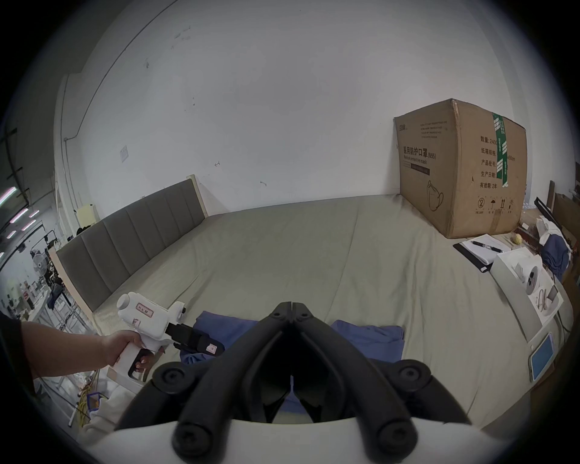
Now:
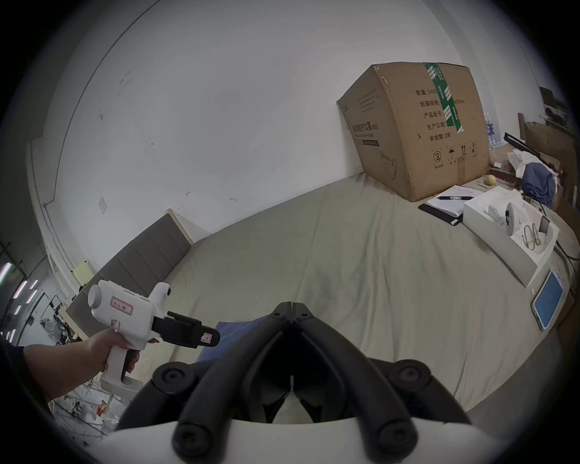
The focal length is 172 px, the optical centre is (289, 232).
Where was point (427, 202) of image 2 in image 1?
[462, 243]
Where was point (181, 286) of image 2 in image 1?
[189, 258]
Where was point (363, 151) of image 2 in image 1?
[407, 174]
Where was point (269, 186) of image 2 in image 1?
[304, 181]
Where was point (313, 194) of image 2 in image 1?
[347, 202]
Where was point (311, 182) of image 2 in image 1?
[347, 188]
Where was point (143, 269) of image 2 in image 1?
[151, 229]
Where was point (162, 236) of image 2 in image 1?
[178, 200]
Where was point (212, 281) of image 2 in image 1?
[227, 263]
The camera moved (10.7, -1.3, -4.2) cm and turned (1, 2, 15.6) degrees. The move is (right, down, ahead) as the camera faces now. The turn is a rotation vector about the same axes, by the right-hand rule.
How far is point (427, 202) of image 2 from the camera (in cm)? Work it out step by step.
In image 1: (462, 243)
Lens distortion: too large to triangulate
Depth by eye ≈ 46.3 cm
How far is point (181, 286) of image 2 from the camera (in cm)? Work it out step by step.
In image 1: (189, 258)
Lens distortion: too large to triangulate
Depth by eye ≈ 74.0 cm
